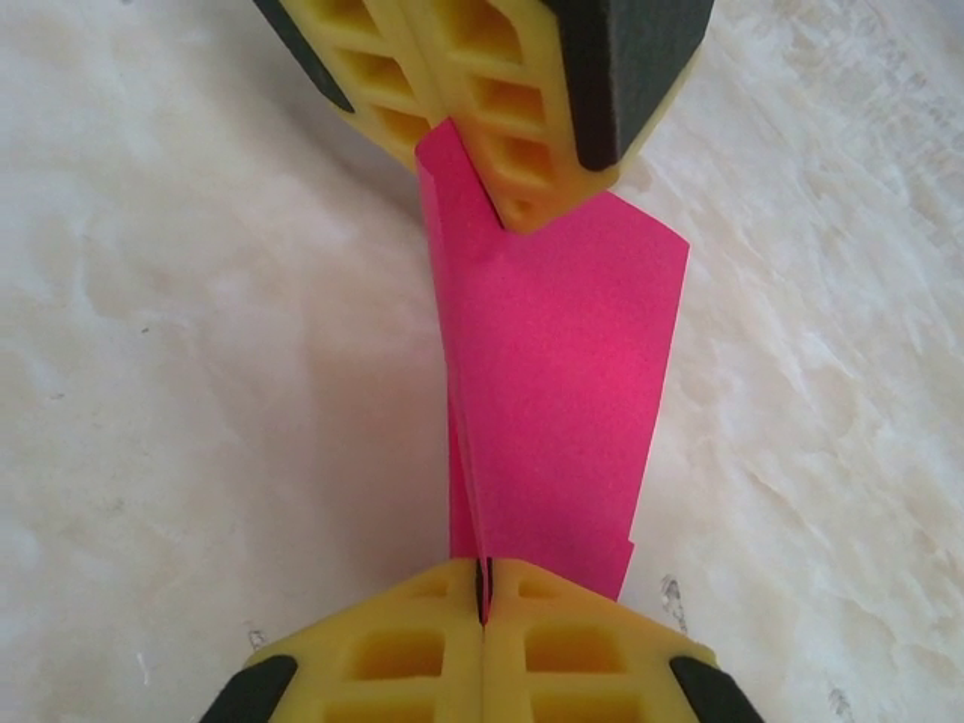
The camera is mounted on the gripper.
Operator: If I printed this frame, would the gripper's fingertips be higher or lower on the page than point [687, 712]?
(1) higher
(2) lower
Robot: 1
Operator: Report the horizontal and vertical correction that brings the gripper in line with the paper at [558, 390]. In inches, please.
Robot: 0.7 inches to the right, 0.4 inches up
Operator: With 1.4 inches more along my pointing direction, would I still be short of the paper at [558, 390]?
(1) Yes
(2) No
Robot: 1
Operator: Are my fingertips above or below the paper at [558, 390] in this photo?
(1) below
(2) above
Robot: 1
